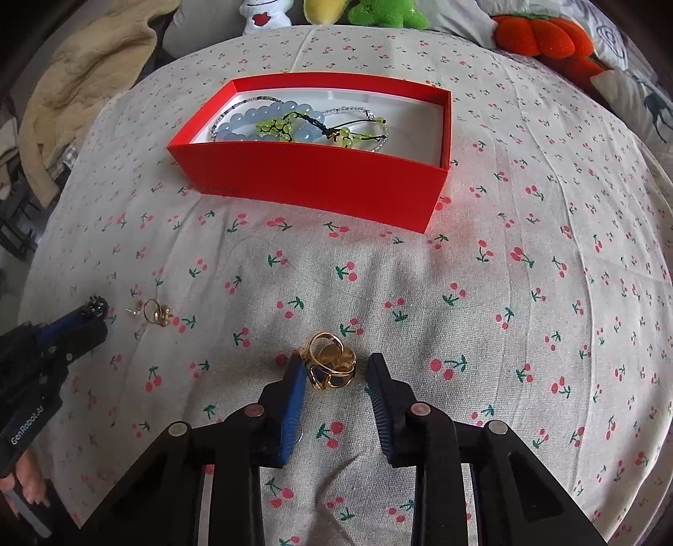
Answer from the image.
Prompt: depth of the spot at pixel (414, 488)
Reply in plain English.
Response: The camera is separated from the spot at pixel (414, 488) by 9.3 cm.

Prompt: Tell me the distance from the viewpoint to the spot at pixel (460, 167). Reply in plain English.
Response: The z-distance from the camera to the spot at pixel (460, 167) is 16.4 cm.

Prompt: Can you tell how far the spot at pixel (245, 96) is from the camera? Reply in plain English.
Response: The distance from the camera to the spot at pixel (245, 96) is 15.6 cm.

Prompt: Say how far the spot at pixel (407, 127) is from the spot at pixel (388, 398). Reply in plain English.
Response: The distance from the spot at pixel (407, 127) to the spot at pixel (388, 398) is 15.3 cm.

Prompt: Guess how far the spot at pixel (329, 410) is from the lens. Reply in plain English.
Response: The z-distance from the camera to the spot at pixel (329, 410) is 11.5 cm.

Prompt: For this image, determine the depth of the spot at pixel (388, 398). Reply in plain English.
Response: The spot at pixel (388, 398) sits 8.5 cm from the camera.

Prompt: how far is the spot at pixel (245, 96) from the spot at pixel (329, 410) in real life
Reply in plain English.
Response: The vector from the spot at pixel (329, 410) to the spot at pixel (245, 96) has a length of 23.4 cm.

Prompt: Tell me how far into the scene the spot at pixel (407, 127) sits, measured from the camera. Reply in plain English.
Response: Along the camera's viewing axis, the spot at pixel (407, 127) is 13.5 cm out.

